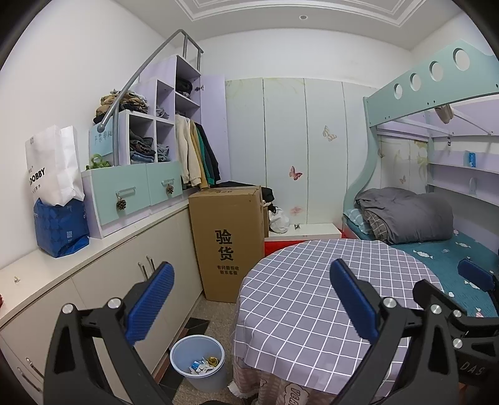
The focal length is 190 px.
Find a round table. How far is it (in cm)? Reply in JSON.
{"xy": [296, 296], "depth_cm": 40.4}
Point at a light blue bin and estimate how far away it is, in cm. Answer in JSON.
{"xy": [199, 364], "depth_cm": 69.0}
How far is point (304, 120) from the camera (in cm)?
161.7
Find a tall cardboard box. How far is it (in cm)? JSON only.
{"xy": [229, 243], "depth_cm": 121.4}
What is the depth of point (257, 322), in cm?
33.3
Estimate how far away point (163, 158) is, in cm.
115.1
